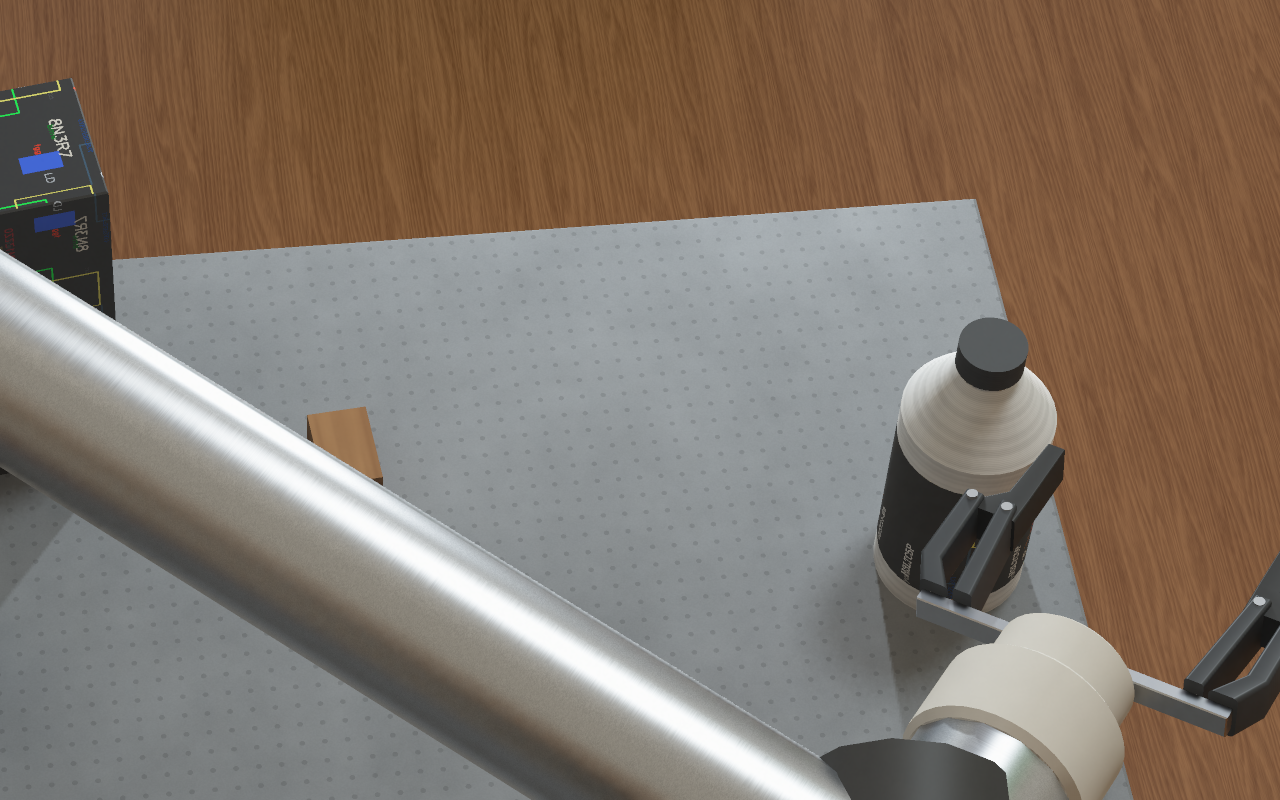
(1) What's the 3D distance the bottle near (959, 448) to point (931, 778)?
1: 0.33m
2: 0.69m
3: 1.44m
Solution: 1
(2) What's the 3D distance point (366, 434) to point (1168, 209)?
1: 0.72m
2: 1.49m
3: 0.17m
4: 0.35m
Solution: 2
(3) What's the 3D distance point (296, 602) to point (939, 396)?
1: 0.40m
2: 0.22m
Solution: 1
(4) What's the 3D distance point (1177, 148) to point (722, 687)?
1: 0.83m
2: 2.90m
3: 1.55m
Solution: 3
(5) Let me know the depth of point (931, 778).
1: 2.18m
2: 1.43m
Solution: 2
